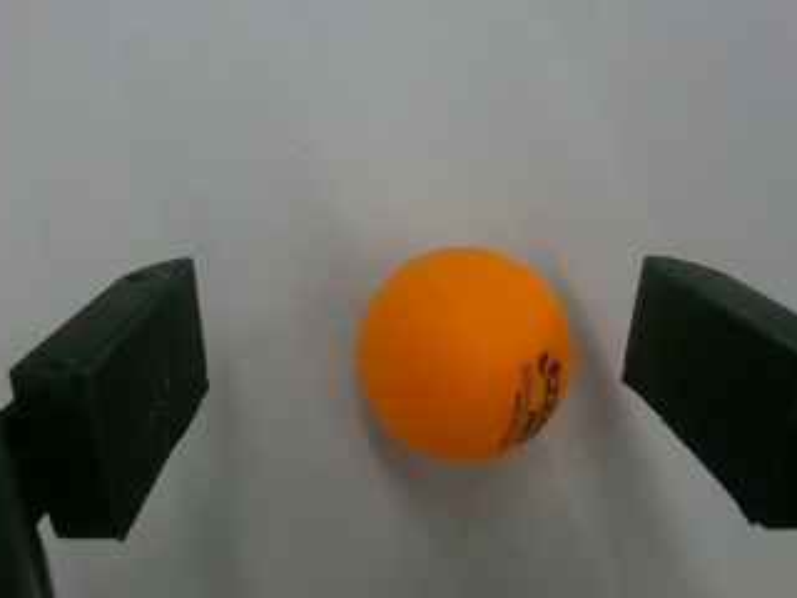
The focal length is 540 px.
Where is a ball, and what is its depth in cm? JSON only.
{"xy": [464, 352], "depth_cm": 8.7}
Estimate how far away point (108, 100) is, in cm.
14.0
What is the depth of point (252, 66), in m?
0.14
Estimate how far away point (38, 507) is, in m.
0.07
